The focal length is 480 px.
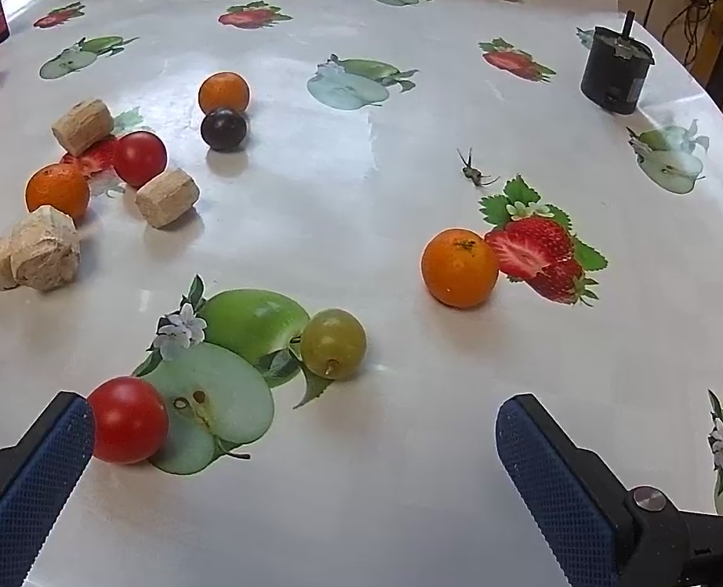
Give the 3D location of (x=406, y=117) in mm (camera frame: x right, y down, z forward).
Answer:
(33, -120, 319)

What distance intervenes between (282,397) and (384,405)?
0.040 metres

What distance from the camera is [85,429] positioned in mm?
98

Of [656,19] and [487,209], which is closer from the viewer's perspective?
[487,209]

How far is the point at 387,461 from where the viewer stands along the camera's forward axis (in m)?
0.173

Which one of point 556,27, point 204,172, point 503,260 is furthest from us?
point 556,27

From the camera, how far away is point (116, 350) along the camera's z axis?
18.6 centimetres

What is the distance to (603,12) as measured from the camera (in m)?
0.561

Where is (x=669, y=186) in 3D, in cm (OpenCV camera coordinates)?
(23.7, -7.4, 30.7)

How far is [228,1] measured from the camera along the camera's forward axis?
1.496 feet

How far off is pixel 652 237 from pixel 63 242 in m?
0.334

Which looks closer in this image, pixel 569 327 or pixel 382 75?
pixel 569 327

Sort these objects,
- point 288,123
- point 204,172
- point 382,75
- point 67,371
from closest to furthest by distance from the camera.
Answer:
point 67,371 < point 204,172 < point 288,123 < point 382,75

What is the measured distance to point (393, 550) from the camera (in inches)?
5.99

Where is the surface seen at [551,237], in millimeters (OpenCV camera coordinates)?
(108, -29, 257)

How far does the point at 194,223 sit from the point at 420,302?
12.0 cm

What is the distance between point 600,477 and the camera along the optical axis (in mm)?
79

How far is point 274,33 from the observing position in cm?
39.7

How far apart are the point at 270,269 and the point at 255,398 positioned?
0.218ft

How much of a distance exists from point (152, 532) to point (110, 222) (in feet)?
0.538

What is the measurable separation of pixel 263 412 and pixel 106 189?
0.167 meters

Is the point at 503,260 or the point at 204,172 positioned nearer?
the point at 503,260

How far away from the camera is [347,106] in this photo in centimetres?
32.1
